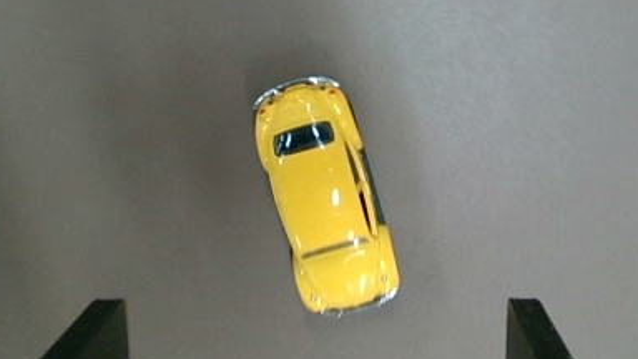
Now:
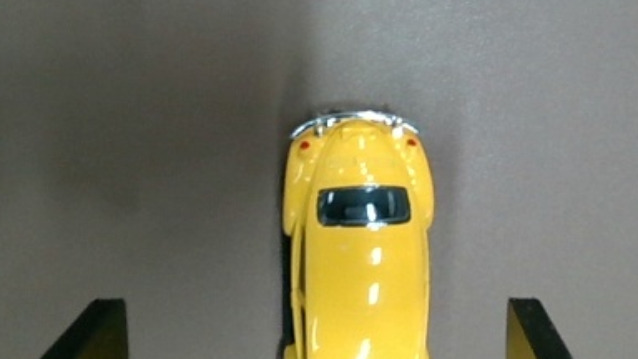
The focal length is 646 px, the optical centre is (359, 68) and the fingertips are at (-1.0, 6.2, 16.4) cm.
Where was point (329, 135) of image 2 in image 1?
[277, 100]
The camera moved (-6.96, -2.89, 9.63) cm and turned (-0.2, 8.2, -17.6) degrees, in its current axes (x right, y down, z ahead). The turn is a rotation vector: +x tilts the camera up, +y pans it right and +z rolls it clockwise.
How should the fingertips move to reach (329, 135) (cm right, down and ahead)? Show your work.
Same point in image 1: (277, 100)
Lens distortion: small
Without the rotation = (277, 100) rotated by (0.2, -8.2, 17.6) degrees = (176, 57)
Parallax in x = 176 − 329 = -153 px
Pixels from centre = 176 − 359 = -183 px
Depth = (focal length × move right − pixels from centre × move ahead) / parallax = (646 × (-6.96) − (-183) × 9.63) / (-153) = (-4496.16 − (-1762.29)) / (-153) = -2733.87 / (-153) = 17.9 cm
Right of the camera = (x − centre x) × depth / focal length = (329 − 359) × 17.9 / 646 = -0.8 cm
Down from the camera = (y − centre y) × depth / focal length = (135 − 68) × 17.9 / 646 = 1.9 cm
From the fingertips = (right, down, depth) − fingertips = (-0.8, 1.9, 17.9) − (-1.0, 6.2, 16.4) = (0.2, -4.3, 1.5) cm
Would the fingertips close on that exact spot? no
